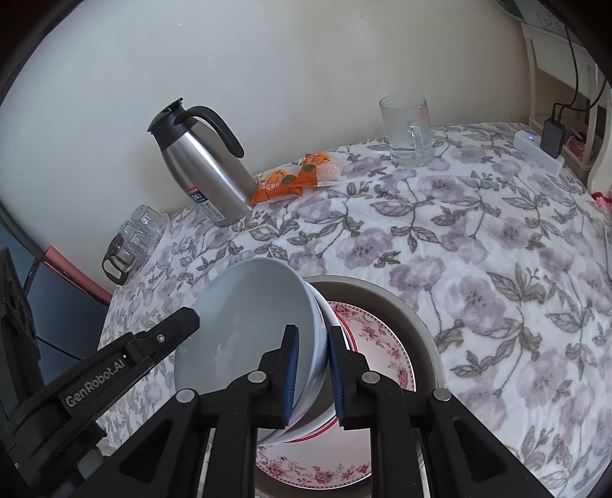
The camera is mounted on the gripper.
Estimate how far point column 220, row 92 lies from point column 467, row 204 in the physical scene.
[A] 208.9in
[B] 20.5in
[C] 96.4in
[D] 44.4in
[B]
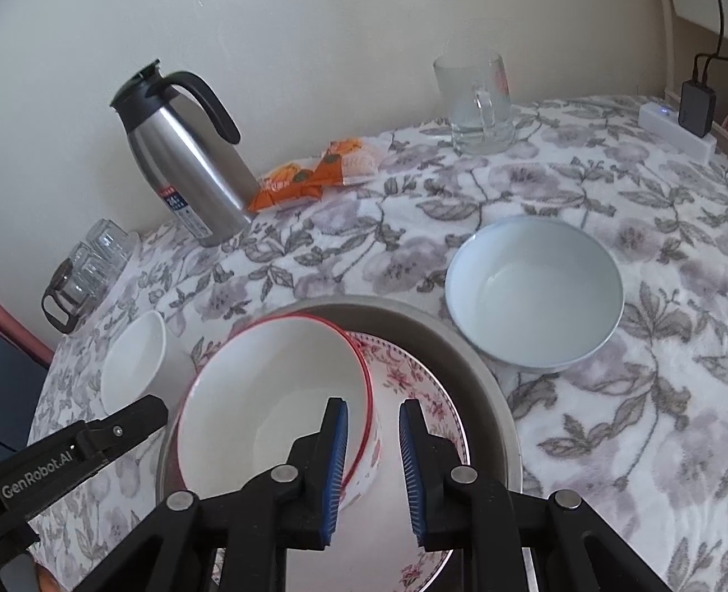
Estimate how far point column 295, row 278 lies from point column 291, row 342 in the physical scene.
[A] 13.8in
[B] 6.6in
[B]
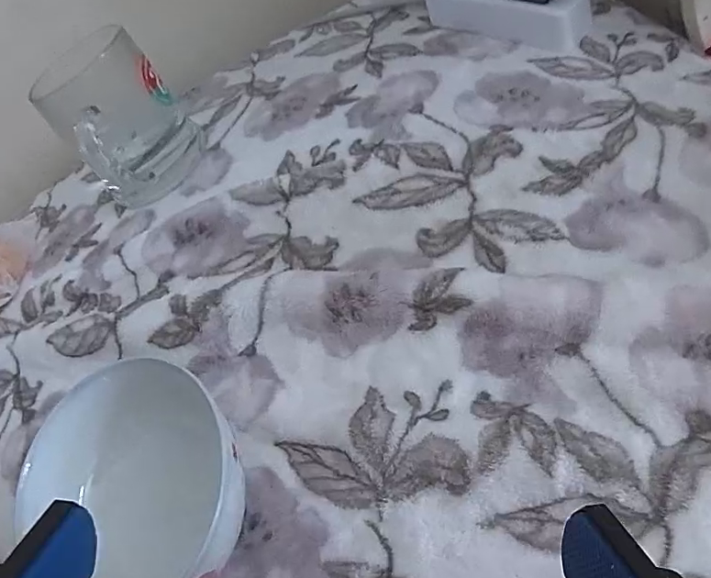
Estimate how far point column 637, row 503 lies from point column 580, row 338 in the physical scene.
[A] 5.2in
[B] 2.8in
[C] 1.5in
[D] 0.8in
[B]
